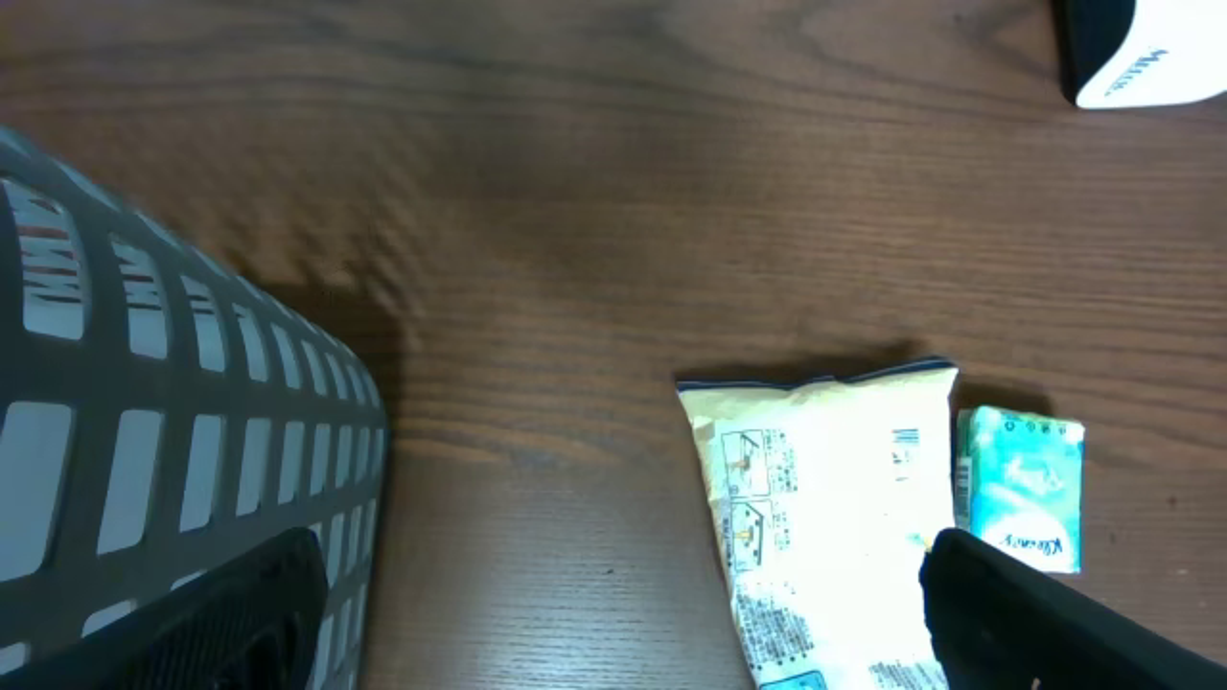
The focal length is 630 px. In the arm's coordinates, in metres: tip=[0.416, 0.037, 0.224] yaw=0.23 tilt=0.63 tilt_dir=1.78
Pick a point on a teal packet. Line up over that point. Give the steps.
Teal packet: pixel (1020, 449)
Where the gripper would land: (607, 487)
Error right in the image ≈ 0.198 m
Error up in the image ≈ 0.020 m
Image right, in the arm's axes = (cos(yaw), sin(yaw)) = (cos(0.23), sin(0.23)) = (0.974, 0.228)
Image up, in the arm's axes = (-sin(yaw), cos(yaw)) = (-0.228, 0.974)
Move = error right × image right + error up × image up = 0.198 × (0.974, 0.228) + 0.020 × (-0.228, 0.974) = (0.188, 0.065) m
New position = tip + move = (0.416, 0.037) + (0.188, 0.065) = (0.604, 0.102) m
Length of the move = √(0.188² + 0.065²) = 0.199 m
Already lined up (within 0.02 m)? 0.199 ≥ 0.02, so no
